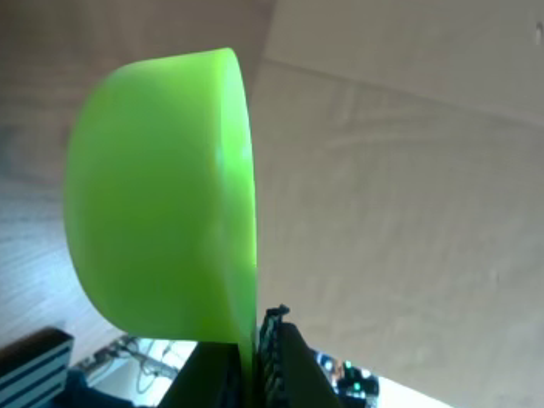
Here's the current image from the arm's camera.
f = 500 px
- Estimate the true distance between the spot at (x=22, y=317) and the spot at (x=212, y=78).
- 0.432 m
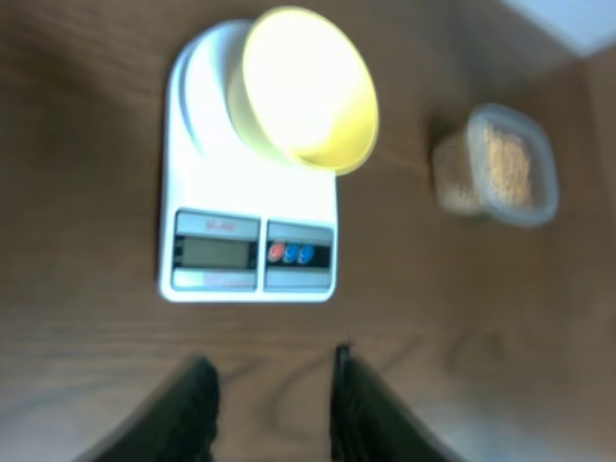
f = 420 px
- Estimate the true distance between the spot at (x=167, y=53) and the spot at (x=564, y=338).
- 0.663 m
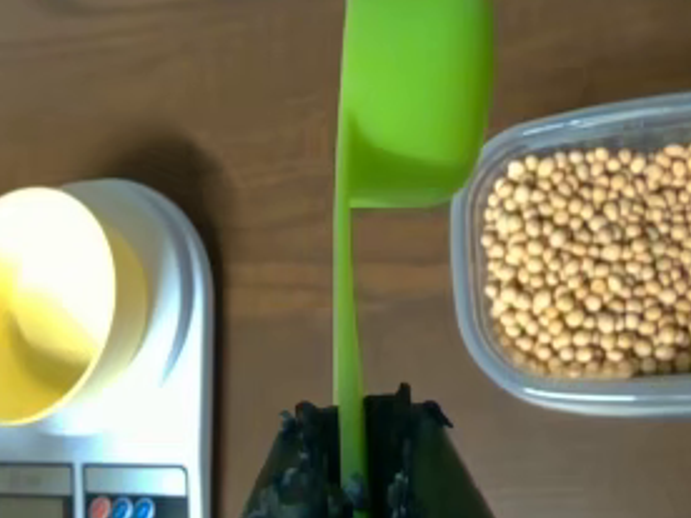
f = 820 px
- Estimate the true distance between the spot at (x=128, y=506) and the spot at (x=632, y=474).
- 0.255 m
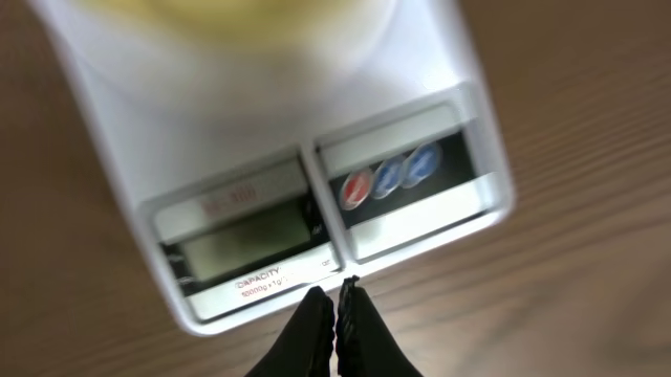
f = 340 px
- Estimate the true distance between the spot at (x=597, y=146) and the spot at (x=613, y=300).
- 0.080 m
